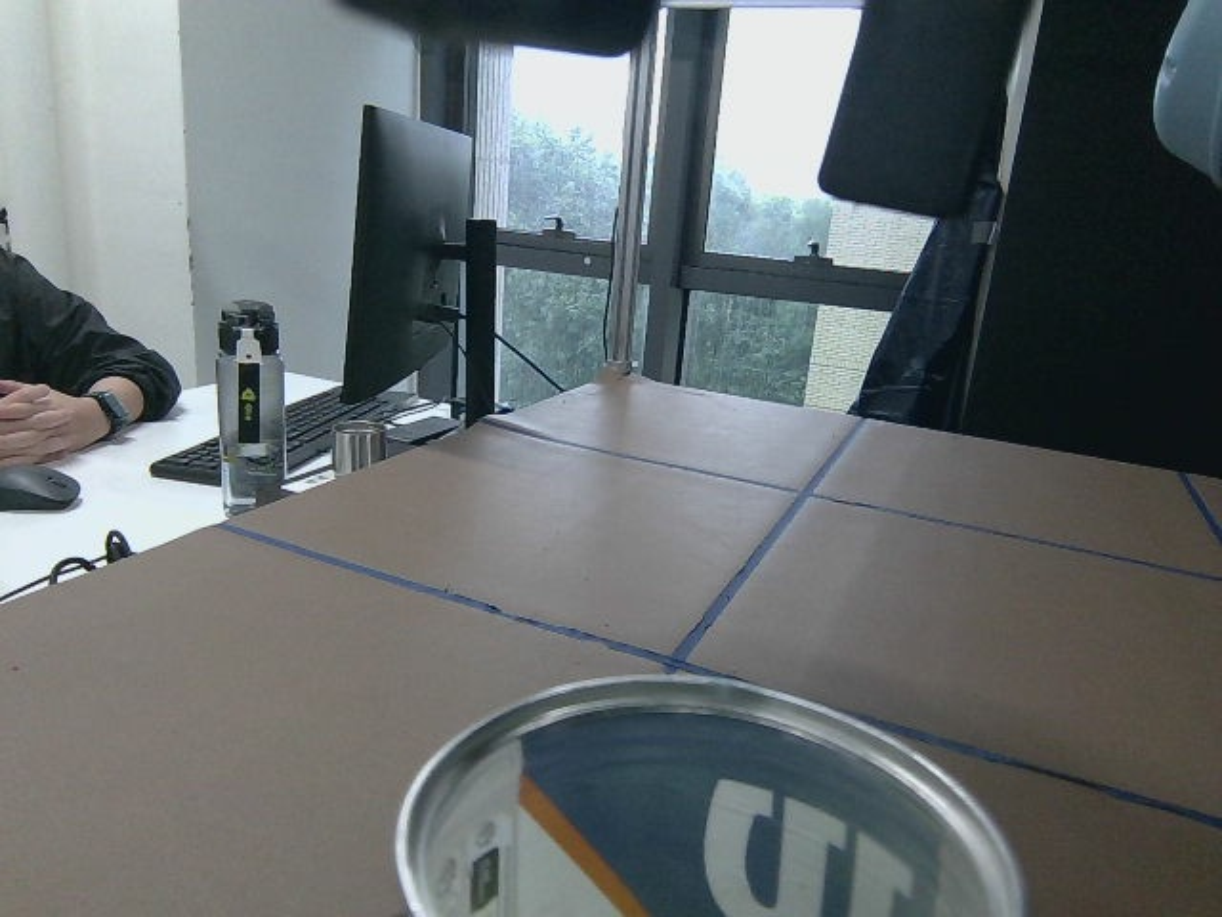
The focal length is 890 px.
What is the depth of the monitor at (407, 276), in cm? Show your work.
Real span ≈ 31.4 cm
Opposite edges: (400, 381), (419, 122)
Span in the image = √((419 - 400)² + (381 - 122)²) = 260 px
Distance = focal length × real span / span in the image = 890 × 31.4 / 260 = 107.5 cm
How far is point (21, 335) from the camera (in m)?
1.303
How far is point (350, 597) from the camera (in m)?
0.622
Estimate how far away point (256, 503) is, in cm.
100.1
